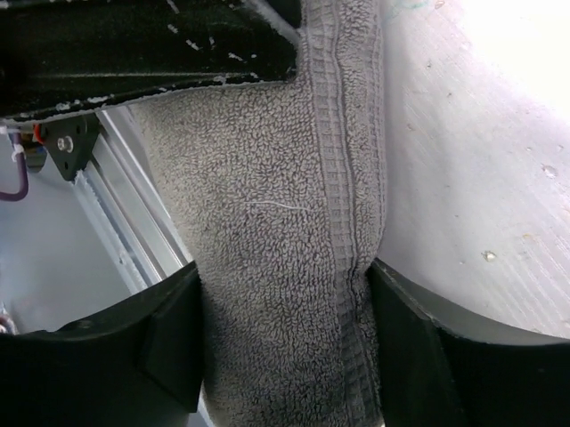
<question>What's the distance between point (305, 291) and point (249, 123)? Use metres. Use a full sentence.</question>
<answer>The straight-line distance between point (305, 291) and point (249, 123) is 0.053m.</answer>
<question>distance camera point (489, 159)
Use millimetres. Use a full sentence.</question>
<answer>From the lens, point (489, 159) is about 125mm away.</answer>
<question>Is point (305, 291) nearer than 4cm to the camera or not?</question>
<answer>No.</answer>
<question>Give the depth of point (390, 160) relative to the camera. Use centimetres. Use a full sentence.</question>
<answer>The estimated depth of point (390, 160) from the camera is 14.6cm.</answer>
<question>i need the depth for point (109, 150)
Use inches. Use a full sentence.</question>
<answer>The camera is separated from point (109, 150) by 10.6in.</answer>
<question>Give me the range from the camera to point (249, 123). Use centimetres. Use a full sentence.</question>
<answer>The distance from the camera to point (249, 123) is 10.1cm.</answer>
